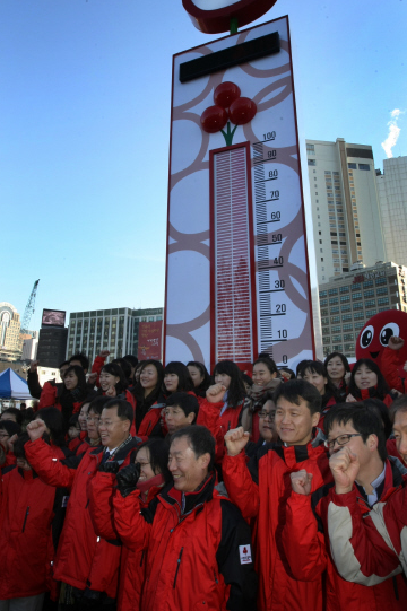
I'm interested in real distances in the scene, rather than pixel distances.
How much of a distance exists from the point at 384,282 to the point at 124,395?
5738cm

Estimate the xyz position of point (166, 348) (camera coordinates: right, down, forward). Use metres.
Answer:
(-0.56, 0.64, 6.42)

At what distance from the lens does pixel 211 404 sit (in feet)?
9.09

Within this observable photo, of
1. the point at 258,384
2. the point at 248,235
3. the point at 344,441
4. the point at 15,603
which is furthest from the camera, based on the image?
the point at 248,235

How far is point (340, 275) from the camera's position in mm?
62498

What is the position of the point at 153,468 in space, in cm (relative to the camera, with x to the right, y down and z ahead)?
(-27, 87, 231)

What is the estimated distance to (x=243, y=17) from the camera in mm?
7300

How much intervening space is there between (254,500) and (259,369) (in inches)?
64.8

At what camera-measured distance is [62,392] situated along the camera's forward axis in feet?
14.7

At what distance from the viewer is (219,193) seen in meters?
6.53

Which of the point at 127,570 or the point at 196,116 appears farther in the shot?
the point at 196,116

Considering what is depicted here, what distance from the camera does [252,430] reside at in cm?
307

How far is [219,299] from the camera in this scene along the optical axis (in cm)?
623

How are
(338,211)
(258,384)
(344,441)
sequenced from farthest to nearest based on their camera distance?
(338,211), (258,384), (344,441)

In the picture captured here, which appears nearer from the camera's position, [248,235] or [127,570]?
[127,570]

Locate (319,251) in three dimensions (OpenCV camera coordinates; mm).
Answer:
(19003, -8946, 69392)

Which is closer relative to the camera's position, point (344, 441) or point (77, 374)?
point (344, 441)

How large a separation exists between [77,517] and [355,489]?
1.66m

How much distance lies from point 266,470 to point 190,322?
4319mm

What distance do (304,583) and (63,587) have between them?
4.62 feet

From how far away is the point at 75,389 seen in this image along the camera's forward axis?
4.37m

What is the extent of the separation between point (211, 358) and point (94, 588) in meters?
3.94

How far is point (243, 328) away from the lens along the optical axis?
5.92 m
